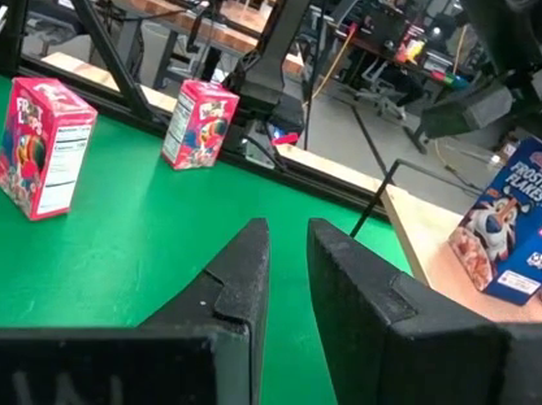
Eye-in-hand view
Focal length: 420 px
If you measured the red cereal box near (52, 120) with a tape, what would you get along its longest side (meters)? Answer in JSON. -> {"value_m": 0.135}
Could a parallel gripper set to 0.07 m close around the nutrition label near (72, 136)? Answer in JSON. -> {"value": true}
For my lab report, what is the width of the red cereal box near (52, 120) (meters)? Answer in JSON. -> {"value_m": 0.084}
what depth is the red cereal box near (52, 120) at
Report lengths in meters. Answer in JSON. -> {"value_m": 0.371}
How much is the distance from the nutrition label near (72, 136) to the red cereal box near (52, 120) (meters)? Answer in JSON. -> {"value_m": 0.026}
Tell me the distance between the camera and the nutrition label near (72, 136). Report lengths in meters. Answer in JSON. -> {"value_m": 0.391}
